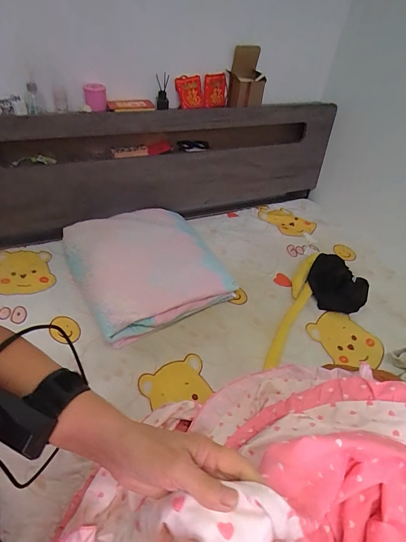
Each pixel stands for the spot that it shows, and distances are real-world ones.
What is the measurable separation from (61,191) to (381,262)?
131.4 cm

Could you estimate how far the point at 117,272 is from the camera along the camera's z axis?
100.8cm

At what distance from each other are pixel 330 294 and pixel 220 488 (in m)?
1.03

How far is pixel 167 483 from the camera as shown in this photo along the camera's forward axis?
10.16 inches

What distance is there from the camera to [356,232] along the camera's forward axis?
144.7cm

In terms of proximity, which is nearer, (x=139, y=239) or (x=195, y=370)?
(x=195, y=370)

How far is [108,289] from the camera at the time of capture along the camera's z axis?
95.0 centimetres

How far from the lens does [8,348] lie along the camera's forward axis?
323 millimetres

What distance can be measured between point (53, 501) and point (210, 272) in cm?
73.4

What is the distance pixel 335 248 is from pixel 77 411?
4.357ft

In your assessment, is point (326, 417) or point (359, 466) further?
point (326, 417)

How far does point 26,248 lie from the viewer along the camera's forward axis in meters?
1.21

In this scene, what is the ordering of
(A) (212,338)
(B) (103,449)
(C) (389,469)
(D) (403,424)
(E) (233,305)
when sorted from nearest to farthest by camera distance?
1. (B) (103,449)
2. (C) (389,469)
3. (D) (403,424)
4. (A) (212,338)
5. (E) (233,305)

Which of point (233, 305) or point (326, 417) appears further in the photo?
point (233, 305)

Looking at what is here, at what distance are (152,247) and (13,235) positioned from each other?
0.55m

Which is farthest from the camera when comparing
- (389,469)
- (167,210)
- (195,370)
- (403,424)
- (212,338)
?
(167,210)

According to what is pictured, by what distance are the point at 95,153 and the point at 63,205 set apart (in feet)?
0.79

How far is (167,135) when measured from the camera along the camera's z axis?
124.2 centimetres

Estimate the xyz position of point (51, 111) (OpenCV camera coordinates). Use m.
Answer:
(-0.505, -0.531, 1.061)

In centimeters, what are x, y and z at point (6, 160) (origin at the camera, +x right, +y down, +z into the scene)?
(-64.0, -36.1, 103.7)

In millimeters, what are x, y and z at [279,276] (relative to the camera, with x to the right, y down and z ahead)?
(301, 22, 1258)

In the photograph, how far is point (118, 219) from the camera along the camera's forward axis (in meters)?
1.16

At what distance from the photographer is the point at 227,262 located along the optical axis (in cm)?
122.0
